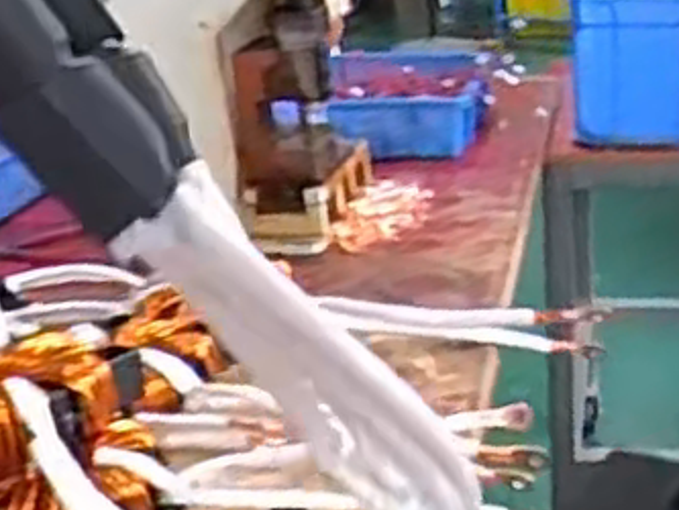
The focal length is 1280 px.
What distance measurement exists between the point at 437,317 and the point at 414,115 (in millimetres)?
559

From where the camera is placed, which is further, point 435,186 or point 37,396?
point 435,186

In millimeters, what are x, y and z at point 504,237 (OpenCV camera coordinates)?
(167, -18, 1283)

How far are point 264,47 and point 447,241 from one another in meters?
0.27

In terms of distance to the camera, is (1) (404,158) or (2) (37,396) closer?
(2) (37,396)

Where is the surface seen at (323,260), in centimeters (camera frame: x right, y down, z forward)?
(-1.5, 0.5, 128.4)

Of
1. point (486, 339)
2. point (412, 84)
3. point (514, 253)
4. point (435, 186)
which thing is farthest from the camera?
point (412, 84)

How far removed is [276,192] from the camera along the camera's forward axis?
128.6 cm

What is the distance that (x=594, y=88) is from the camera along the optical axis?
5.244ft

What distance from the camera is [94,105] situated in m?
0.24

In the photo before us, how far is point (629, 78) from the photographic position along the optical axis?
1582mm

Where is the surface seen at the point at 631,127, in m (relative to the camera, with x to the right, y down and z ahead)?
(0.370, -0.162, 1.611)

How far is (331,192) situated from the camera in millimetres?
1328

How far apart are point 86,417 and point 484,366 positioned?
35.8cm

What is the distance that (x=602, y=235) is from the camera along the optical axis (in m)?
2.60

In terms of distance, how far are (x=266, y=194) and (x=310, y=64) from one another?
0.14m

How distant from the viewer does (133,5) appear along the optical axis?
1257mm

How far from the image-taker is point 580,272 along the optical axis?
2.06 meters

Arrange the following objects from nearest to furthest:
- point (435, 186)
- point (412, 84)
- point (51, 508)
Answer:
1. point (51, 508)
2. point (435, 186)
3. point (412, 84)

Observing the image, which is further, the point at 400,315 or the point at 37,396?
the point at 400,315

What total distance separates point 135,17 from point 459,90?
0.48 m

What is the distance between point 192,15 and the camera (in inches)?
48.97

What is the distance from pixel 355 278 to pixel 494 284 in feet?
0.46
